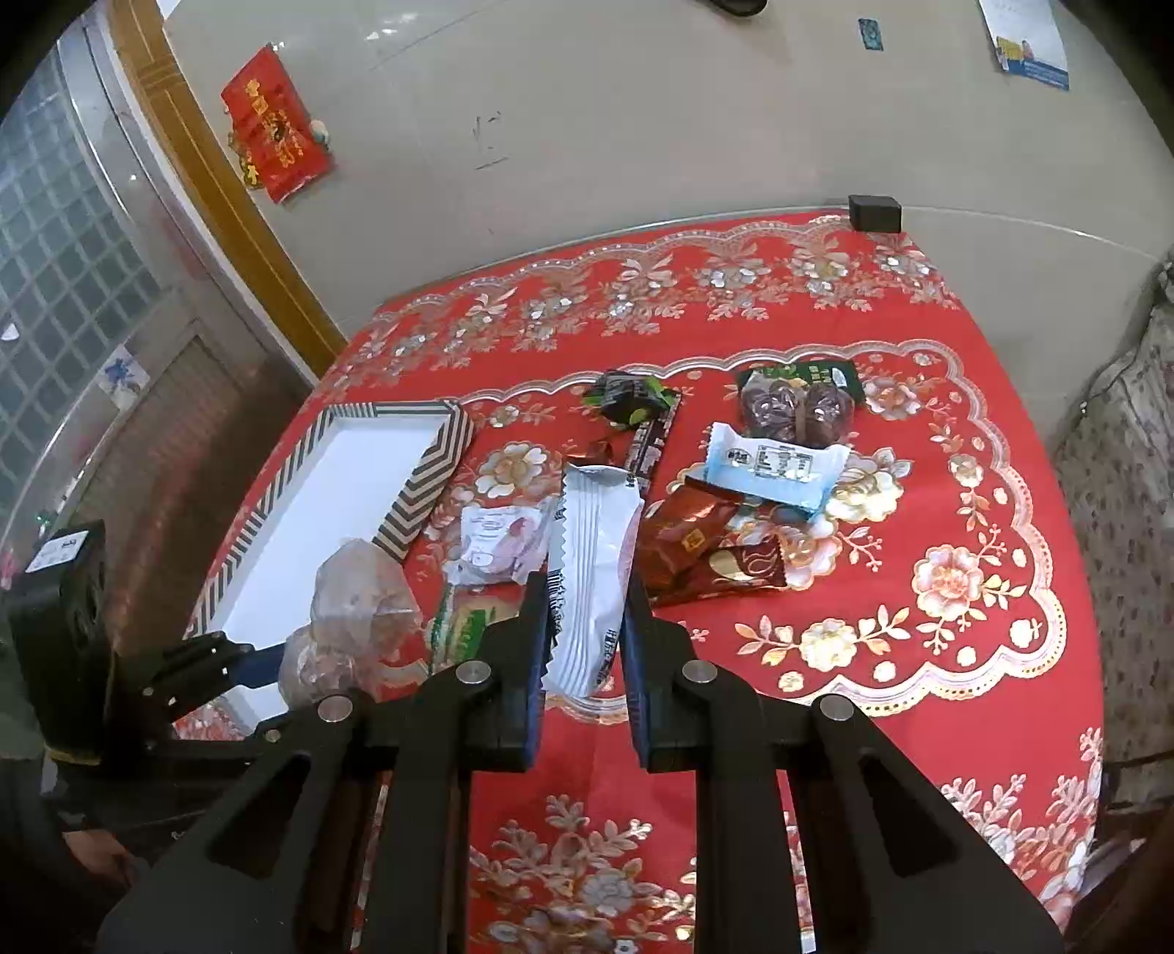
Operator: With the camera turning leftward, would whatever is at the centre of the current view leave the shot later or earlier than the small black box located at x=874, y=213?
Robot: Later
Operator: Does a leftward nudge carry the small black box located at x=874, y=213 away from the centre or toward the centre of the image?
Robot: Toward the centre
